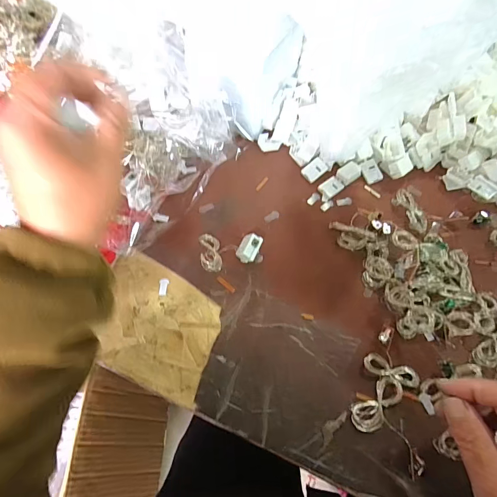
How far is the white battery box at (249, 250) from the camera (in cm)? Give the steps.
Endpoints: (256, 234), (242, 262)
True span: about 3.3 cm
Span in pixels = sqrt((256 - 242)^2 + (262 - 234)^2) = 31 px
Focal length: about 350 px
Distance from the camera = focal length * true span / span in pixels = 350 * 3.3 / 31 = 37.3 cm
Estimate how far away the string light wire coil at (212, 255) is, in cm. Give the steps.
Endpoints: (208, 233), (211, 272)
True span: about 3.9 cm
Span in pixels = sqrt((211 - 208)^2 + (272 - 233)^2) = 39 px
Distance from the camera = focal length * true span / span in pixels = 350 * 3.9 / 39 = 35.0 cm
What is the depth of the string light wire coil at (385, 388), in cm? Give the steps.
Endpoints: (383, 358), (363, 433)
True span: about 6.7 cm
Span in pixels = sqrt((383 - 363)^2 + (433 - 358)^2) = 78 px
Distance from the camera = focal length * true span / span in pixels = 350 * 6.7 / 78 = 30.1 cm
